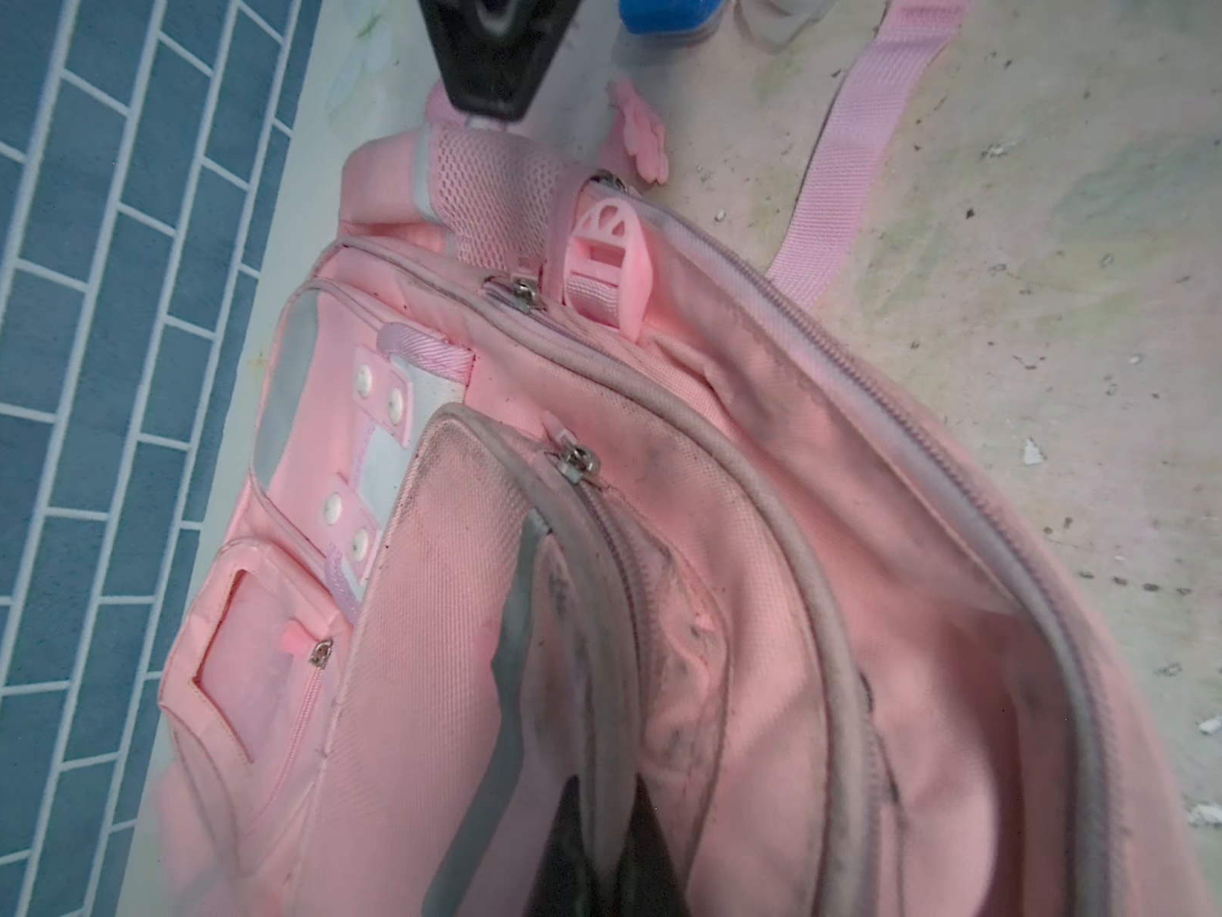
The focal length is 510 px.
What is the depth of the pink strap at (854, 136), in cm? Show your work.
True span ≈ 2.5 cm
Opposite edges: (825, 123), (884, 151)
Apparent span = √((884 - 825)² + (151 - 123)²) = 65 px
Distance from the camera = focal length · true span / apparent span = 510 · 2.5 / 65 = 19.6 cm
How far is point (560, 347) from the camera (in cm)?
14.9
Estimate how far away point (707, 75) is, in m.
0.222
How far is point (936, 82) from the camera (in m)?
0.173
